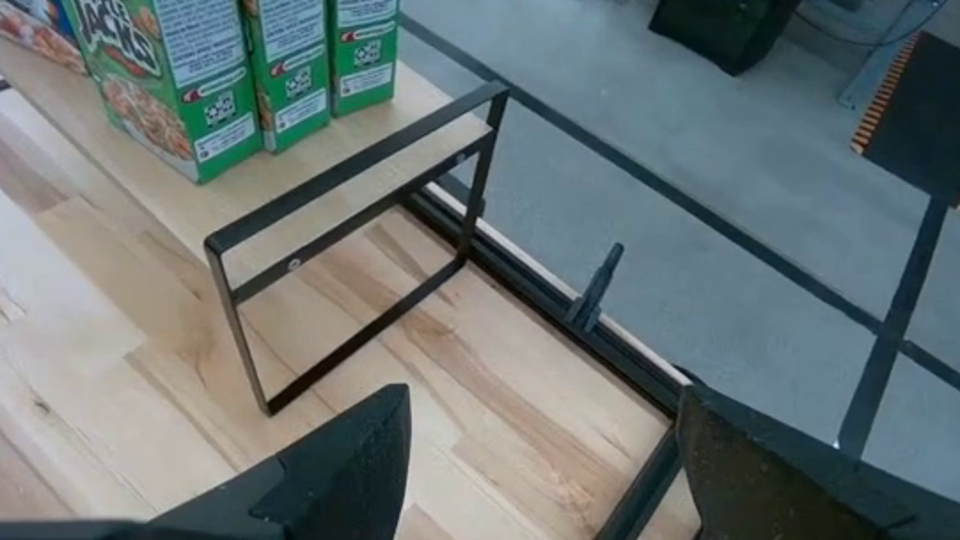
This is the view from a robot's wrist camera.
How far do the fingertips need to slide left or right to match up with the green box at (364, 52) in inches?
3.4 in left

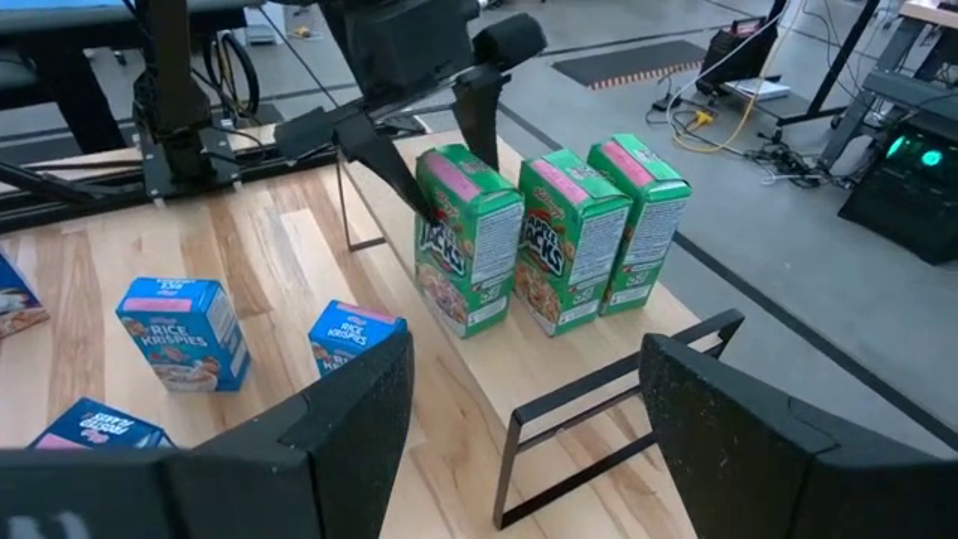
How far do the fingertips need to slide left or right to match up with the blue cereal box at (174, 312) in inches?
10.8 in left

